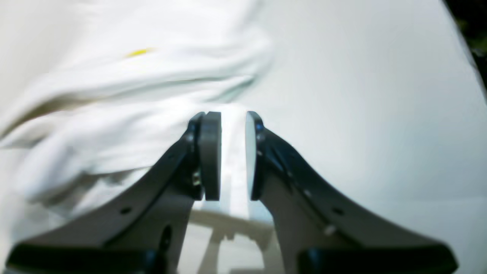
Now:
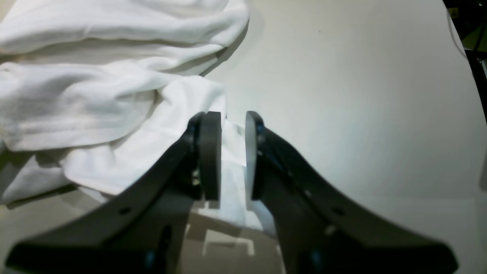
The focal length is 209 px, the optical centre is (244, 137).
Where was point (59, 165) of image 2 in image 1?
[121, 182]
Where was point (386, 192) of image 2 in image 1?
[410, 196]
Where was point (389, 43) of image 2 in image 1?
[399, 57]
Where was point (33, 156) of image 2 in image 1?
[100, 176]
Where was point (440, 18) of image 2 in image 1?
[448, 29]
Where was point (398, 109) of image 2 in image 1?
[414, 117]
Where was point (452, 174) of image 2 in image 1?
[475, 177]
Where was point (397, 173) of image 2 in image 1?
[419, 178]
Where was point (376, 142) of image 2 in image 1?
[396, 150]
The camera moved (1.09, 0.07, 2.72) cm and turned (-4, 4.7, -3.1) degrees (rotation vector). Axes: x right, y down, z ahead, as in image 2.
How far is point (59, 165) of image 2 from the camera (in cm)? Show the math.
In image 1: (121, 182)
Lens distortion: small
Corrected for the turn = (121, 182) rotated by (4, -4.7, 3.1) degrees = (96, 162)
Disparity in x = 96 − 59 = 37 px
Pixels from centre = 96 − 244 = -148 px
Depth = (focal length × move right − pixels from centre × move ahead) / disparity = (209 × 1.09 − (-148) × 2.72) / 37 = (227.81 − (-402.56)) / 37 = 630.37 / 37 = 17.0 cm
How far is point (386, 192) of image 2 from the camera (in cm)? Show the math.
In image 1: (410, 196)
Lens distortion: small
Corrected for the turn = (410, 196) rotated by (4, -4.7, 3.1) degrees = (378, 185)
Disparity in x = 378 − 386 = -8 px, too small to triangulate
Depth by eye ≈ 19.5 cm
